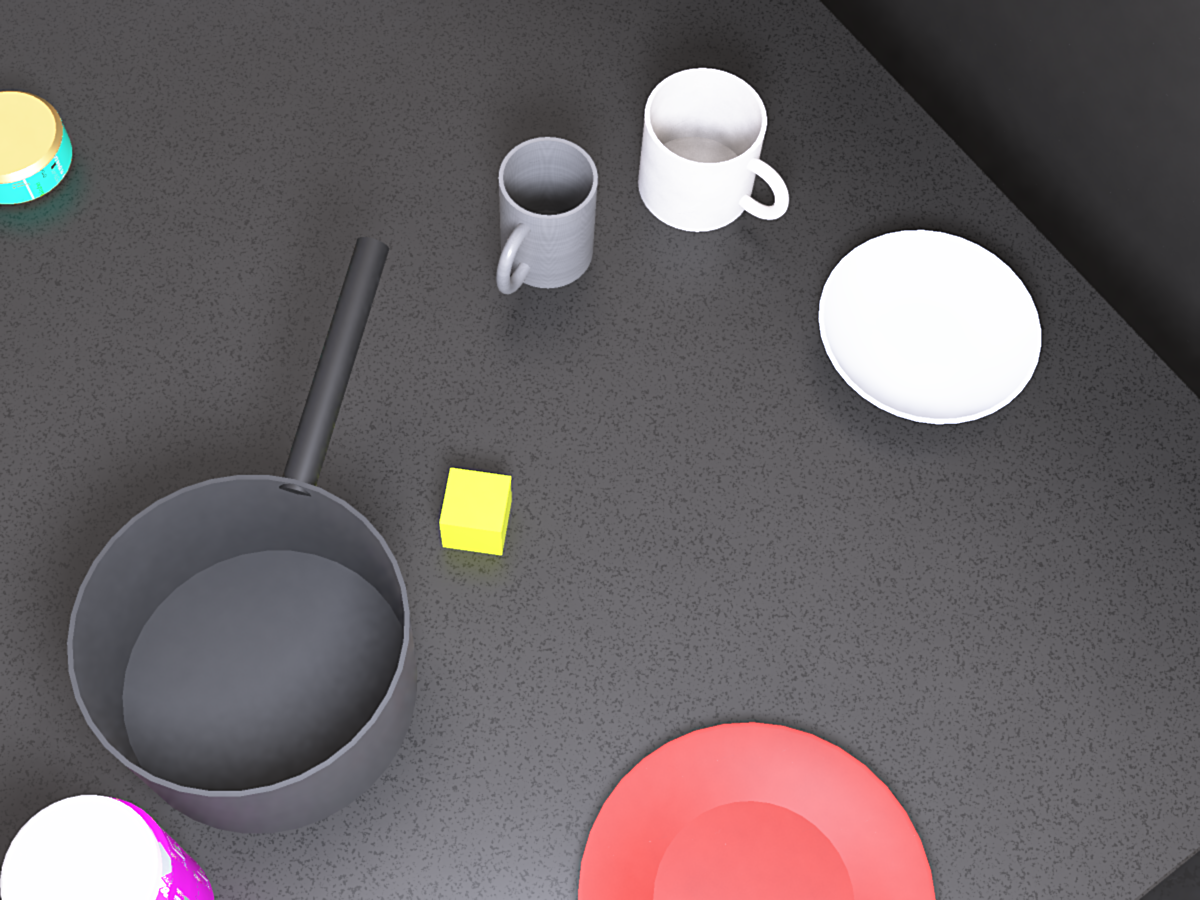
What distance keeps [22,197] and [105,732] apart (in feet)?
1.50

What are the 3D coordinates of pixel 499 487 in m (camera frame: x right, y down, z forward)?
(-0.068, 0.025, 1.043)

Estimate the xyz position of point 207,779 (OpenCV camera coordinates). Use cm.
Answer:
(-25.0, 21.0, 98.8)

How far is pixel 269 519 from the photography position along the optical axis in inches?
39.81

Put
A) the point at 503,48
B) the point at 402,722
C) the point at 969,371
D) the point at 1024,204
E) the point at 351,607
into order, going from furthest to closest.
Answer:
the point at 1024,204 > the point at 503,48 > the point at 969,371 > the point at 351,607 > the point at 402,722

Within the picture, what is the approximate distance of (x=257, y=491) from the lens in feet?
3.19

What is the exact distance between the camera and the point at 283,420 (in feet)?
3.62

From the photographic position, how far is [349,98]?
1.23 m

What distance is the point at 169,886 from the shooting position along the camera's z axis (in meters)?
0.83

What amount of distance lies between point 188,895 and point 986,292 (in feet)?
2.29

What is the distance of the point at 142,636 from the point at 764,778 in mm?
419

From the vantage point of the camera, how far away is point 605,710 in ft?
3.35

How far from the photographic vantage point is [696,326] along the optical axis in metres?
1.15

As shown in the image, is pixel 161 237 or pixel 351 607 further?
pixel 161 237

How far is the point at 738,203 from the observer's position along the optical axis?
1174mm

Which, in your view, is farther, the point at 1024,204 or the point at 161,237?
the point at 1024,204

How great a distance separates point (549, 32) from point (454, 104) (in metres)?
0.11

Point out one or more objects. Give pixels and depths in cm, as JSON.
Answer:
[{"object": "cube", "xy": [476, 511], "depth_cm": 103.5}, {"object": "bowl", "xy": [929, 327], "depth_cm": 115.4}]
